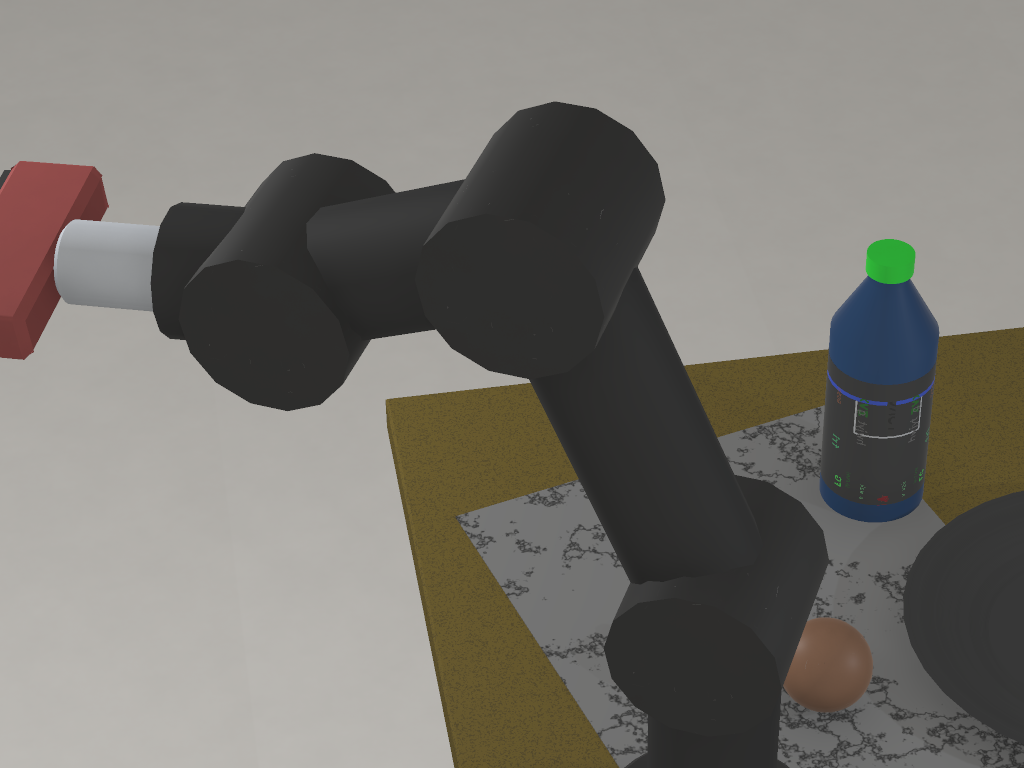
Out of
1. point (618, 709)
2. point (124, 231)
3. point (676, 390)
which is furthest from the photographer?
point (618, 709)

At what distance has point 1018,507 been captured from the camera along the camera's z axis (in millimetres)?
1740

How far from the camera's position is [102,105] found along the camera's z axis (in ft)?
12.851

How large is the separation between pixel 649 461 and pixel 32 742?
1715 mm

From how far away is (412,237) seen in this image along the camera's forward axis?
131.3 cm

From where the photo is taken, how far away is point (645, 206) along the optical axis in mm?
1305

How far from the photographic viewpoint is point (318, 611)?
10.031 ft

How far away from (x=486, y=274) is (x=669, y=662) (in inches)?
9.58

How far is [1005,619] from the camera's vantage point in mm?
1677

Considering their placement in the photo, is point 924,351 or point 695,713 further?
point 924,351

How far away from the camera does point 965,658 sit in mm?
1640

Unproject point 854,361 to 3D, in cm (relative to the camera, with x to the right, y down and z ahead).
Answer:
(21.5, -1.4, 168.5)

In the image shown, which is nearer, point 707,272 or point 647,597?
point 647,597

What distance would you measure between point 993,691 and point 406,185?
221.4 centimetres

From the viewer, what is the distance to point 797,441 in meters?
1.824

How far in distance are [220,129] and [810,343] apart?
95.8cm

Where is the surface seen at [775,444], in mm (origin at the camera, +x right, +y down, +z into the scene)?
(179, 41, 1822)
